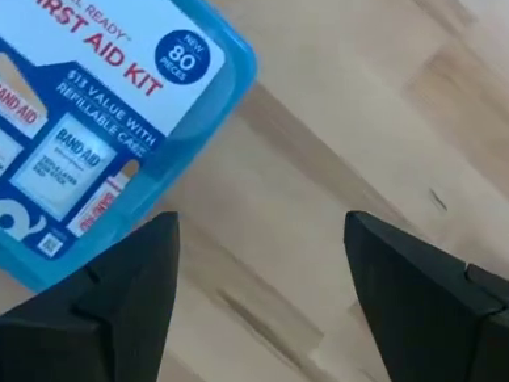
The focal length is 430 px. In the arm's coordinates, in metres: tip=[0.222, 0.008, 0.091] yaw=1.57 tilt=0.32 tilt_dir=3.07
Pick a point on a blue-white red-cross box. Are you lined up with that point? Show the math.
Blue-white red-cross box: pixel (12, 72)
Spot straight below the gripper: (250, 190)
Offset right in the picture ≈ -0.092 m
Offset up in the picture ≈ 0.049 m
Picture right, in the arm's axes = (cos(yaw), sin(yaw)) = (cos(1.57), sin(1.57)) = (0.001, 1.000)
Picture up, in the arm's axes = (-sin(yaw), cos(yaw)) = (-1.000, 0.001)
Move = offset right · picture right + offset up · picture up = -0.092 · (0.001, 1.000) + 0.049 · (-1.000, 0.001) = (-0.049, -0.092) m
Target = tip + move = (0.222, 0.008) + (-0.049, -0.092) = (0.173, -0.084) m
Length of the move = √((-0.049)² + (-0.092)²) = 0.104 m
Lined up (within 0.02 m)? 0.104 ≥ 0.02, so no
